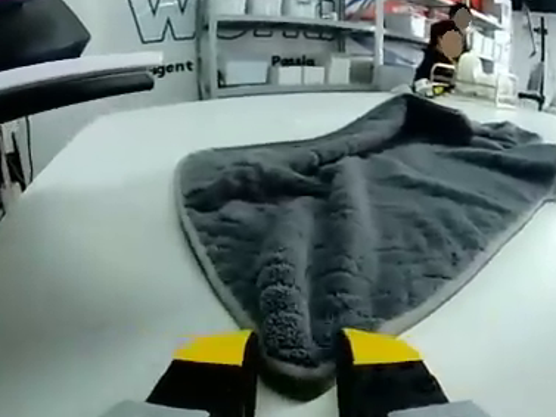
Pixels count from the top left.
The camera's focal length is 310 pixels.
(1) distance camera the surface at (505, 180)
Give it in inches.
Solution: 10.9in
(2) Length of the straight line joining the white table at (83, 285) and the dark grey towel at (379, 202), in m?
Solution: 0.217m
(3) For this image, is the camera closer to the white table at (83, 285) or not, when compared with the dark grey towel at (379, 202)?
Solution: yes
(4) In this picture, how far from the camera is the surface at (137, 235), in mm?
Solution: 215mm
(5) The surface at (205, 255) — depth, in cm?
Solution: 18.0cm
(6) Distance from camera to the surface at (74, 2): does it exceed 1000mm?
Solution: yes
